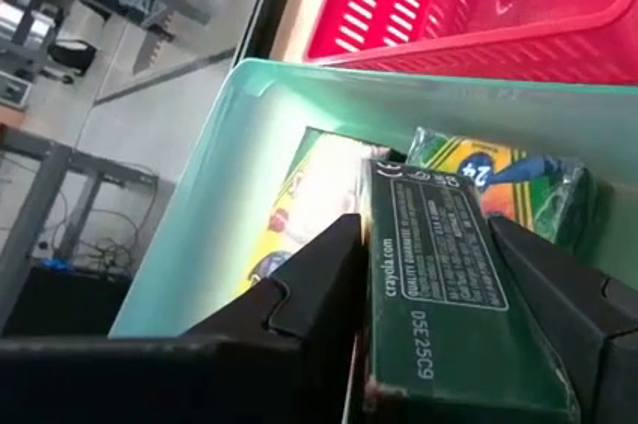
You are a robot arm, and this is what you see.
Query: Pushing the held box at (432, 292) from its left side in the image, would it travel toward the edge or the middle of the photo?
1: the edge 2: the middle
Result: 1
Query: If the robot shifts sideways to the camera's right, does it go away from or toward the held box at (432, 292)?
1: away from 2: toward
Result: 2
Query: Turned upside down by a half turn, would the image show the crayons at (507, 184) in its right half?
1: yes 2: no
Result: 2
